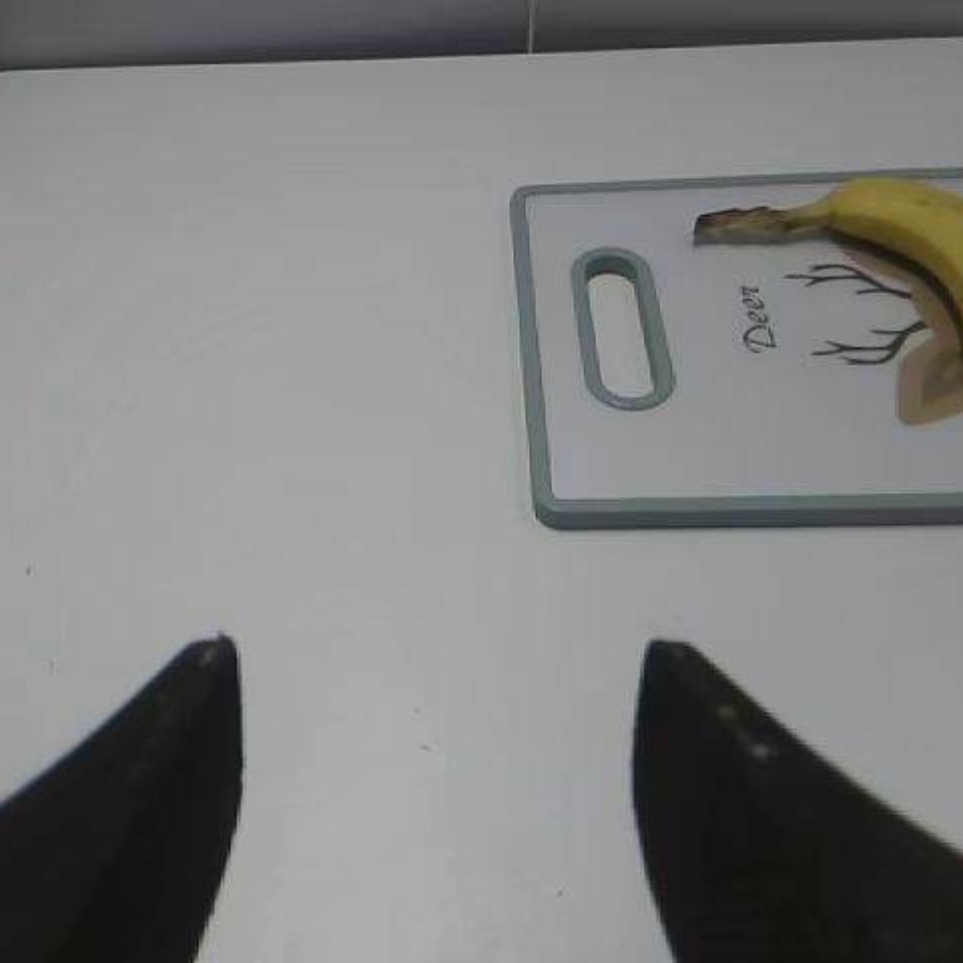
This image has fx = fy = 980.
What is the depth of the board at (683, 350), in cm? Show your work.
Physical span ≈ 19.5 cm
Edge pixels: (522, 353), (955, 347)
Apparent span = √((955 − 522)² + (353 − 347)²) = 433 px
Distance from the camera = focal length × physical span / apparent span = 980 × 19.5 / 433 = 44.1 cm
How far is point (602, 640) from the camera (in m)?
0.370
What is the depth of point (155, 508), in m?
0.423
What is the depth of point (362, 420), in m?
0.450
